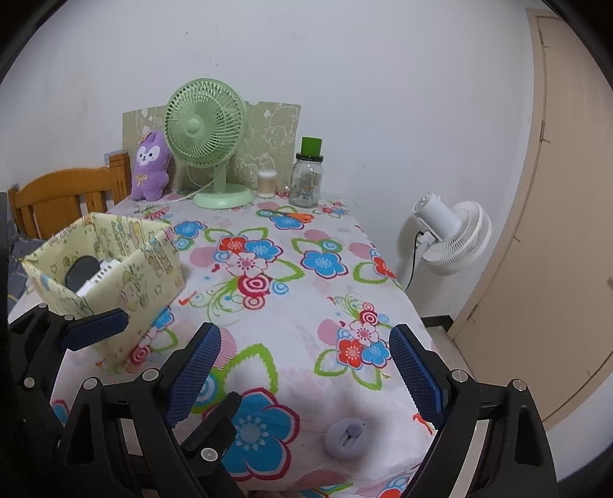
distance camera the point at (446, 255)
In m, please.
0.631 m
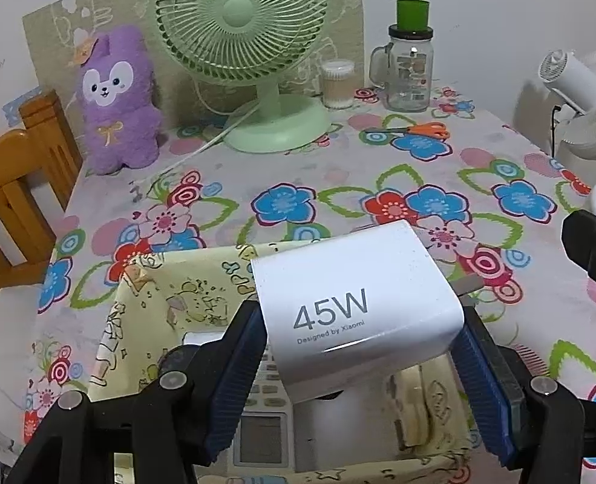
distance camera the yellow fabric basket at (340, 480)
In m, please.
0.134 m
